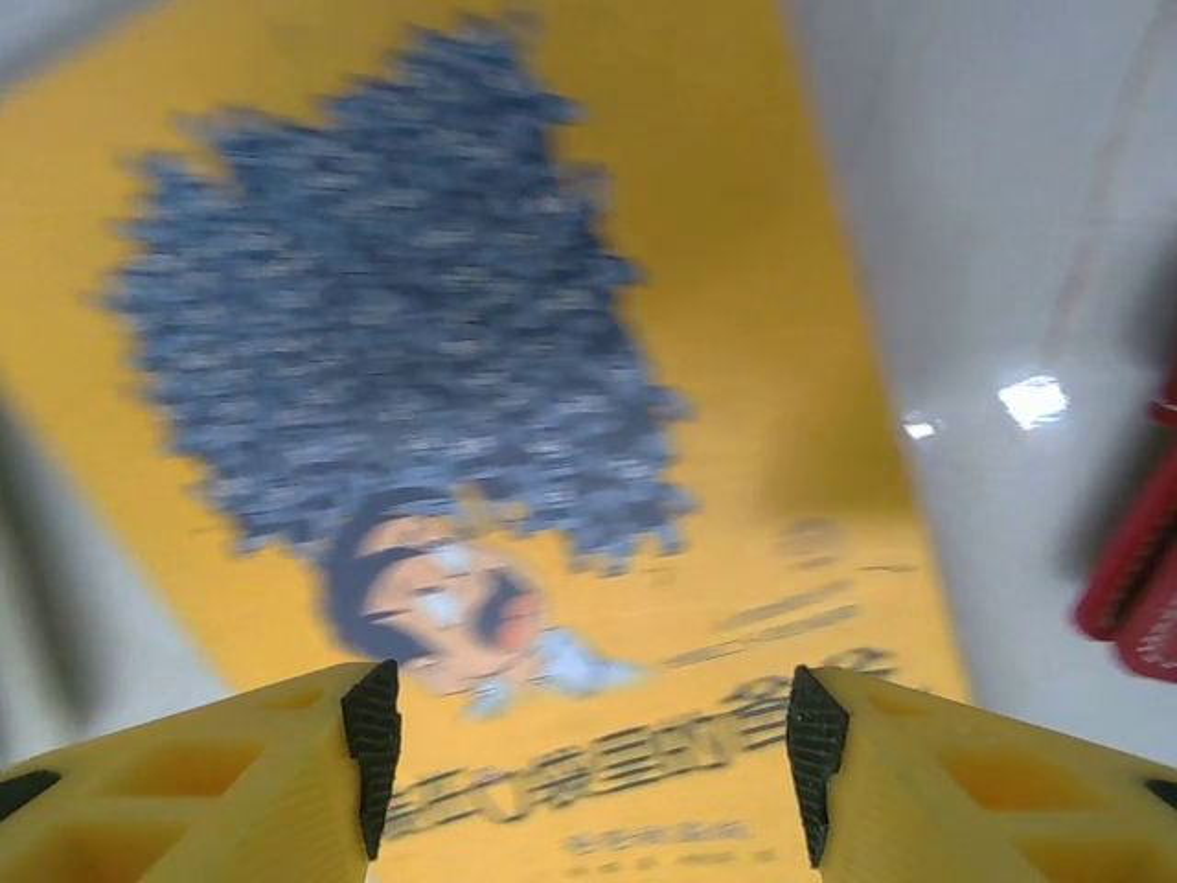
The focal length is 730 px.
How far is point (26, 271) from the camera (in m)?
0.118
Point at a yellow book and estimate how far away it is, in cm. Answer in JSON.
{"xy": [451, 403], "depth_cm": 11.5}
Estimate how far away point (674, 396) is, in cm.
10.9
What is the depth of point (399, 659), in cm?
14.2
